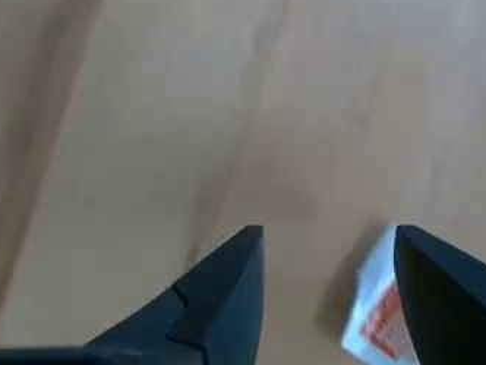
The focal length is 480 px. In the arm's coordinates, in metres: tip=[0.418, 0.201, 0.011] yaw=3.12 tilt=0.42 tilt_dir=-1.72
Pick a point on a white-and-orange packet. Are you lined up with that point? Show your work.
White-and-orange packet: pixel (378, 324)
Going straight down, the gripper lands at: (327, 234)
Offset right in the image ≈ 0.014 m
Offset up in the image ≈ -0.025 m
Image right, in the arm's axes = (cos(yaw), sin(yaw)) = (cos(3.12), sin(3.12)) = (-1.000, 0.022)
Image up, in the arm's axes = (-sin(yaw), cos(yaw)) = (-0.022, -1.000)
Move = offset right × image right + offset up × image up = 0.014 × (-1.000, 0.022) + (-0.025) × (-0.022, -1.000) = (-0.013, 0.025) m
New position = tip + move = (0.418, 0.201) + (-0.013, 0.025) = (0.405, 0.226) m
Distance to move = √((-0.013)² + 0.025²) = 0.028 m
Lined up (within 0.02 m)? 0.028 ≥ 0.02, so no
